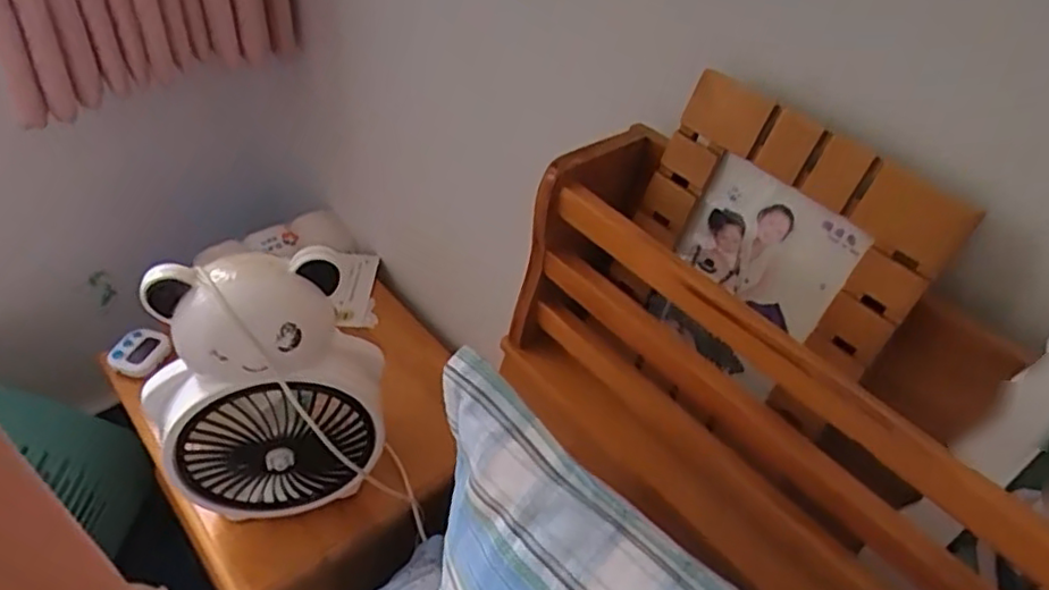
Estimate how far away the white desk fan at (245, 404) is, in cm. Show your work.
Edges: (262, 252), (262, 518)
Actual size ≈ 26.8 cm
Size in pixels = 518 - 252 = 266 px
Focal length ≈ 700 px
Depth = focal length * actual size / size in pixels = 700 * 26.8 / 266 = 70.5 cm
